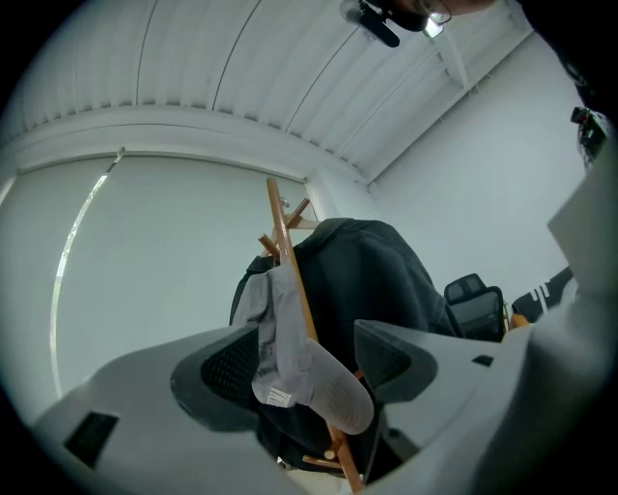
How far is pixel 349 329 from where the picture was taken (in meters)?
0.246

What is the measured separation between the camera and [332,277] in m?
0.294

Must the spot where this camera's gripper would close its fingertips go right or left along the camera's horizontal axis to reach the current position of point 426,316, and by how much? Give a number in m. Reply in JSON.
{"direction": "right", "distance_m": 0.158}

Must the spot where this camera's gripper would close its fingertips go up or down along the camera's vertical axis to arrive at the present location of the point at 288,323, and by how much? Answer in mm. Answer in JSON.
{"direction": "down", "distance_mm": 37}

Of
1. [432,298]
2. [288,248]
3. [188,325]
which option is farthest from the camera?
[188,325]

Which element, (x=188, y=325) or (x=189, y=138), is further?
(x=189, y=138)

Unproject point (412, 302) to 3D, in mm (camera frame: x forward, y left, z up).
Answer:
(177, -150, -78)

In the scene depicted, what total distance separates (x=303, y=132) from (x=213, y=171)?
99.3 cm

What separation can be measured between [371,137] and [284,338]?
214.5 centimetres

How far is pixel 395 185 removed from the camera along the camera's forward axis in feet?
5.729

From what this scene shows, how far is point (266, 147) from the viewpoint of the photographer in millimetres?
1115

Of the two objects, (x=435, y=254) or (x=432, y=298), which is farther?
(x=435, y=254)

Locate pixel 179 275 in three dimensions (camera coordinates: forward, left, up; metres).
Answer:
(0.534, 0.597, -0.126)

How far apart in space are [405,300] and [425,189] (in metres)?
1.972

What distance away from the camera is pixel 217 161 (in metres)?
0.994

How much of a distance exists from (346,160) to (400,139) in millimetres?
773

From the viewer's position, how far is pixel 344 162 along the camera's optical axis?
1.719 m

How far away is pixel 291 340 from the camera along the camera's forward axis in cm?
15.1

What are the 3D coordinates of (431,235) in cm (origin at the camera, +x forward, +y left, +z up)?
(141.5, -143.9, 14.6)

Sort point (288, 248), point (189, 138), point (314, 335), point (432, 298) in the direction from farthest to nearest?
point (189, 138) → point (288, 248) → point (314, 335) → point (432, 298)

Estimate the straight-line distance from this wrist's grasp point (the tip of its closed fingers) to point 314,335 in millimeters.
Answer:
191

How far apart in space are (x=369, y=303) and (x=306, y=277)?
0.147 m

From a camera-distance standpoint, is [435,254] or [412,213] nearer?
[435,254]

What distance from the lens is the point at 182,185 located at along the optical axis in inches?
29.19

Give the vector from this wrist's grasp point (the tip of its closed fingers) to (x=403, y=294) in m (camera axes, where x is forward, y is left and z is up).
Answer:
(0.081, -0.134, -0.017)

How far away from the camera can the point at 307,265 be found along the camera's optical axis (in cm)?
33.5

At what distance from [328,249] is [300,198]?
1.145m
